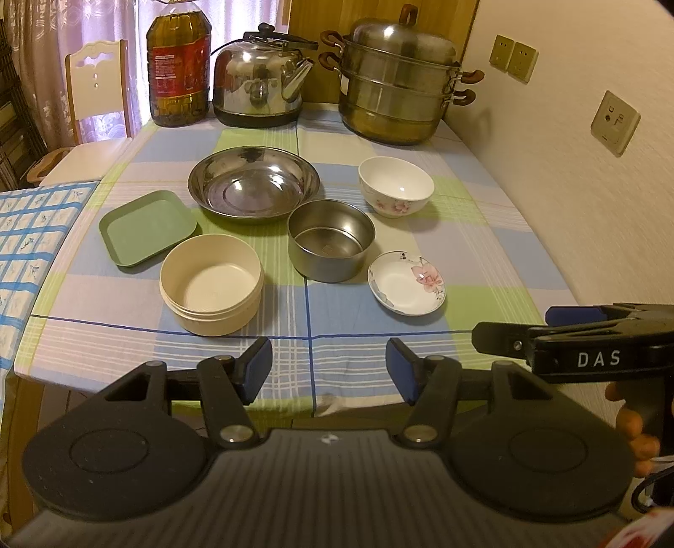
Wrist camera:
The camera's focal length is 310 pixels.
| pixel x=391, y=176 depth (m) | 0.52 |
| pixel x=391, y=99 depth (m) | 0.60 |
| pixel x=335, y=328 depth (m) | 0.36 |
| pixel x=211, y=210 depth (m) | 0.42 |
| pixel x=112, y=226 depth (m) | 0.41 |
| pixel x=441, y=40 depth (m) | 0.51 |
